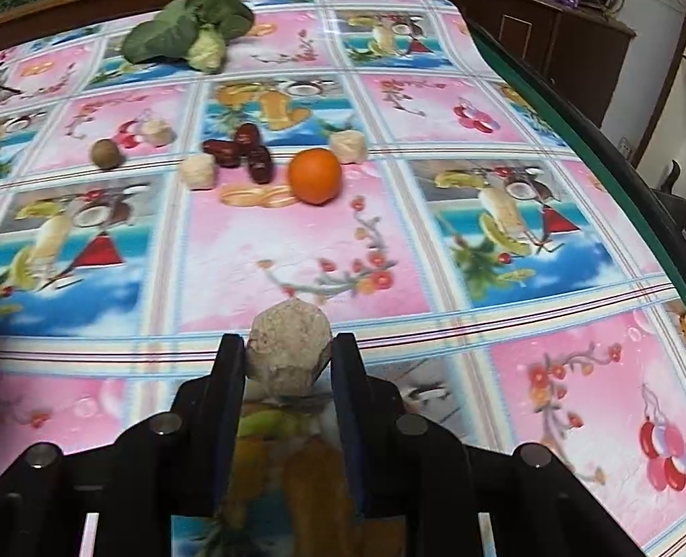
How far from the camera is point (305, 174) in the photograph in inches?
8.60

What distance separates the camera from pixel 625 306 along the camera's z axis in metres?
0.20

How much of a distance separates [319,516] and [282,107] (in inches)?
11.29

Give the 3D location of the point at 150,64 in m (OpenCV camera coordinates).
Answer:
(-0.200, -0.228, 0.364)

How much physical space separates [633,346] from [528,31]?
1252 millimetres

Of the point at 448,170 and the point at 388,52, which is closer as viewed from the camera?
the point at 448,170

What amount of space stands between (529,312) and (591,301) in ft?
0.15

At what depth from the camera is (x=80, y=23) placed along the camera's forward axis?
0.86 metres

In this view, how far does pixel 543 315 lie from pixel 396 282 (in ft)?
0.27

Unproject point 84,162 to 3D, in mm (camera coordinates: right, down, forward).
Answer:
(-184, -82, 247)

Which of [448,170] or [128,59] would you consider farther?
[128,59]

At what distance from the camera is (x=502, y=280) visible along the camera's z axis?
211 mm

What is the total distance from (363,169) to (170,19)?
0.27m

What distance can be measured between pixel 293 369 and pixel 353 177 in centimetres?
16.7

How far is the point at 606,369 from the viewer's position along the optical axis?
178 mm

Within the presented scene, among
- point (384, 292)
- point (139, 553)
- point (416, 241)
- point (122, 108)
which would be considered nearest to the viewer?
point (139, 553)

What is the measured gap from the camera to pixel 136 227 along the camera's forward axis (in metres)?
0.21

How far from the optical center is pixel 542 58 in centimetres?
107.8

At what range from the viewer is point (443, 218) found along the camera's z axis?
0.778 feet

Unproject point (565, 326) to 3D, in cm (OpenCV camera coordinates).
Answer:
(11.7, 2.7, 19.4)

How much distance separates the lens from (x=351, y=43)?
406 millimetres

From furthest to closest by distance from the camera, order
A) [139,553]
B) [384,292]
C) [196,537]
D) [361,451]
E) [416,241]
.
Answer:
[416,241] > [384,292] > [196,537] > [361,451] > [139,553]
